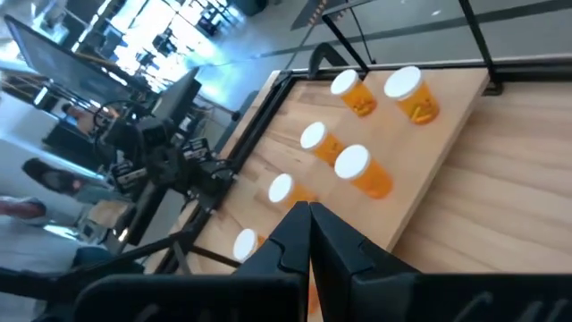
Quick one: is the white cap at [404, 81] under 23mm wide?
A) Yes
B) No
B
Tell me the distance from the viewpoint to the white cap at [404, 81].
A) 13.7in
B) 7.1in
A
